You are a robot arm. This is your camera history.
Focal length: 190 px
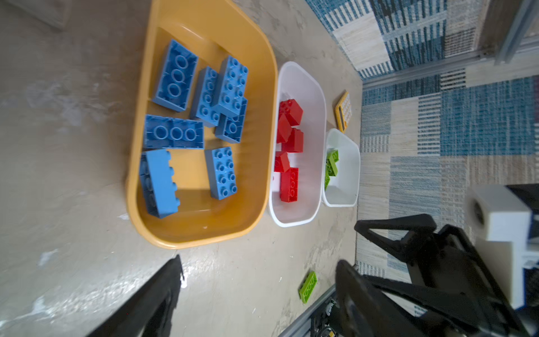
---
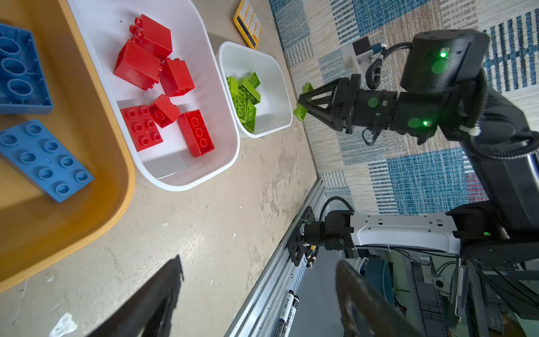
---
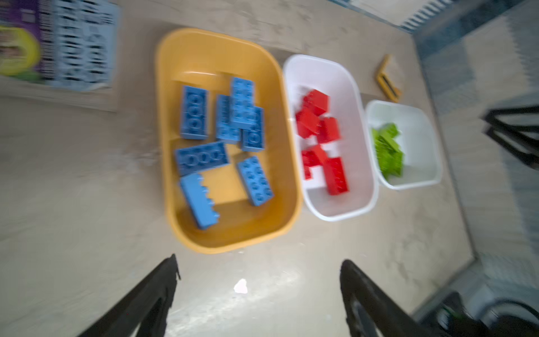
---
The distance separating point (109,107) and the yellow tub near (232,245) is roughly 20.6 centimetres.
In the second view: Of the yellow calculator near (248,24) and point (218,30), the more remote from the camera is the yellow calculator near (248,24).
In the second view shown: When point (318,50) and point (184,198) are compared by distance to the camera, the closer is point (184,198).
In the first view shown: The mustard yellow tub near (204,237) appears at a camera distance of 19.1 centimetres.
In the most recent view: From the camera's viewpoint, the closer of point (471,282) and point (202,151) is point (202,151).
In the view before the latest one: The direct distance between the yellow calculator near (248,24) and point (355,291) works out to 57.0 centimetres.
